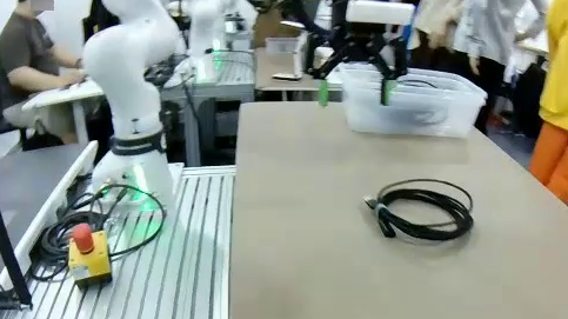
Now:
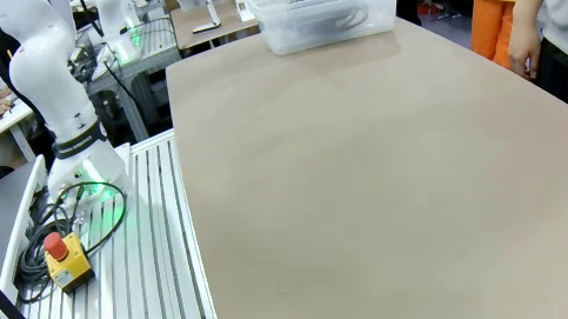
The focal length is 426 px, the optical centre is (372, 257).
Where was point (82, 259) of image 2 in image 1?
[105, 260]
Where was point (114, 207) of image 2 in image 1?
[151, 221]
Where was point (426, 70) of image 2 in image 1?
[490, 186]
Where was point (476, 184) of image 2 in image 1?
[516, 315]
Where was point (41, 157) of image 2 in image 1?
[95, 143]
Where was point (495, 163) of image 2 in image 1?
[538, 298]
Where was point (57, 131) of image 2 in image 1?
[117, 124]
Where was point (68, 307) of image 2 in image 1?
[76, 302]
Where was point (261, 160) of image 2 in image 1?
[313, 230]
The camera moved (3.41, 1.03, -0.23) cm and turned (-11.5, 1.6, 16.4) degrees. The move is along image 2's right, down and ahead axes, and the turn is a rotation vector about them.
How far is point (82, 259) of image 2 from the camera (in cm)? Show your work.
Same point in image 1: (105, 260)
Lens distortion: too large to triangulate
Depth ≈ 62.9 cm
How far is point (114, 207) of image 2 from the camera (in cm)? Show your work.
Same point in image 1: (151, 221)
Lens distortion: too large to triangulate
Depth ≈ 78.9 cm
